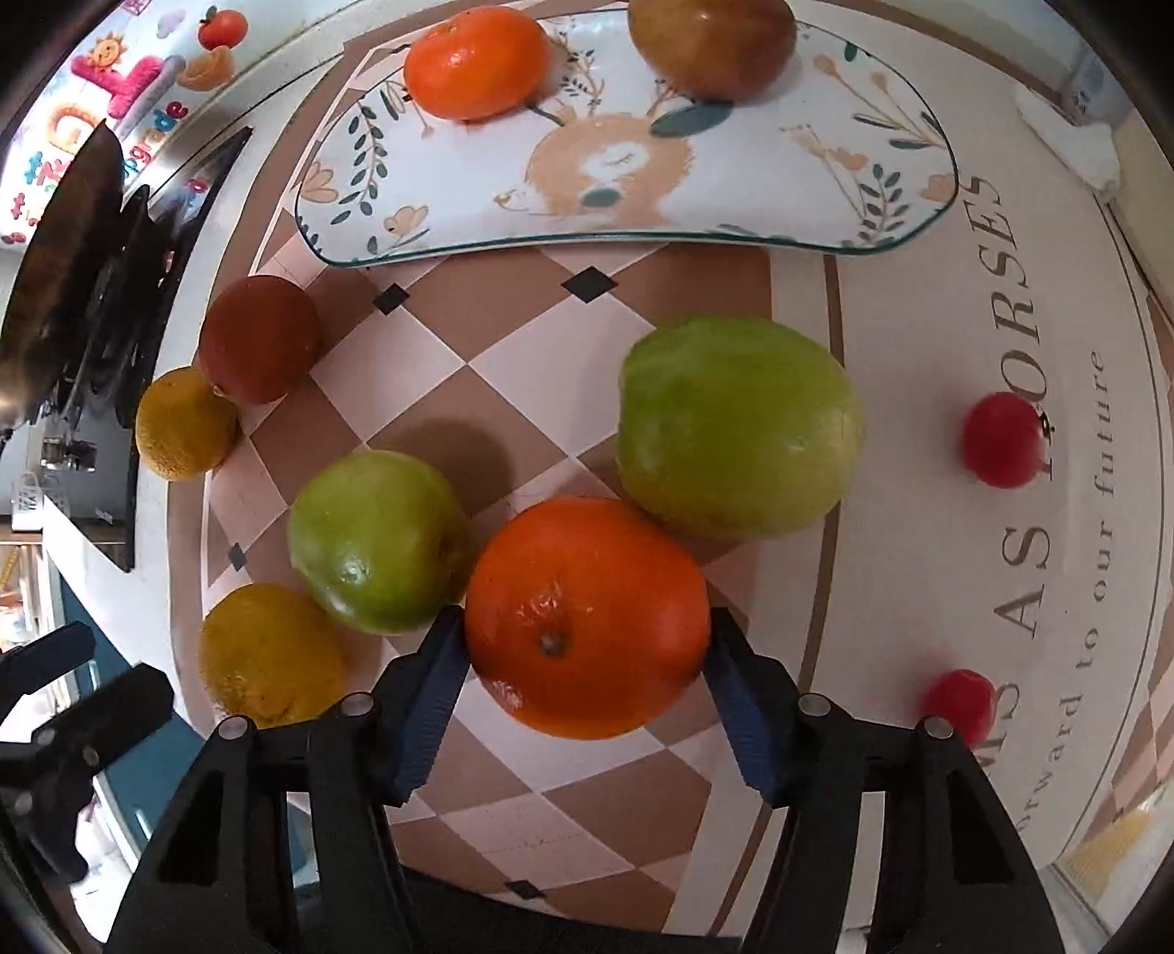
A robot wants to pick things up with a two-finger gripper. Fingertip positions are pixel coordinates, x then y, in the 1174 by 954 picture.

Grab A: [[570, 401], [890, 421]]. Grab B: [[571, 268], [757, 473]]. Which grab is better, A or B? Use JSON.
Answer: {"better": "A", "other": "finger_hits_object"}

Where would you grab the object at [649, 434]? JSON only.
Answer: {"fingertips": [[602, 348], [856, 524]]}

